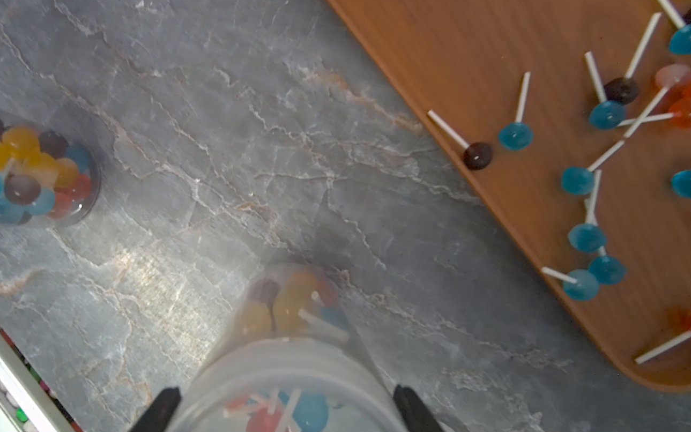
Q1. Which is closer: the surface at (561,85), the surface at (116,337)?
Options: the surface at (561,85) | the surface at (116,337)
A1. the surface at (116,337)

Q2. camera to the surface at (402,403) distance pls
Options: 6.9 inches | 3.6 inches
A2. 3.6 inches

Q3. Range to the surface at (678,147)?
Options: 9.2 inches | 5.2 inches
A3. 9.2 inches

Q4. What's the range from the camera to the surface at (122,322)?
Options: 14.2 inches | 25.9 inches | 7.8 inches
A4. 7.8 inches

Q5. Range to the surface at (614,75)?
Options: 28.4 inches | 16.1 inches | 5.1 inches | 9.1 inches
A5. 9.1 inches

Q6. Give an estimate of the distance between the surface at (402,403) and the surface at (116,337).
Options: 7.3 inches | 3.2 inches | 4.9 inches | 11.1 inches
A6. 7.3 inches

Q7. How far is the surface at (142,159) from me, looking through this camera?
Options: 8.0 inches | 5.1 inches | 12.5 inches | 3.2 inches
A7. 8.0 inches

